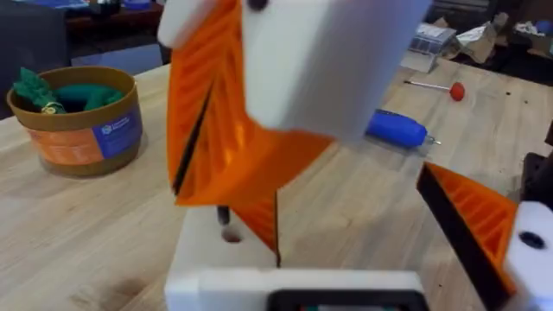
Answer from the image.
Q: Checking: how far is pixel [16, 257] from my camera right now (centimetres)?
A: 31.1 centimeters
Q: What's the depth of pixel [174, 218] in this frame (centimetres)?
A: 36.1 centimeters
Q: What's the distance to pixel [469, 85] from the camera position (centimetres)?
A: 73.2 centimeters
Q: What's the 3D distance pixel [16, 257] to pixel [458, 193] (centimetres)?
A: 38.6 centimeters
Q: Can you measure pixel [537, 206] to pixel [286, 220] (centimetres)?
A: 25.1 centimeters
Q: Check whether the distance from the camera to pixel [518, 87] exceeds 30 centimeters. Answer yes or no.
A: yes
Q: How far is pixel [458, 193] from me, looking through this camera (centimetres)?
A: 14.0 centimeters
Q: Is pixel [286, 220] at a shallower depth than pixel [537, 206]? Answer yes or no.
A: no
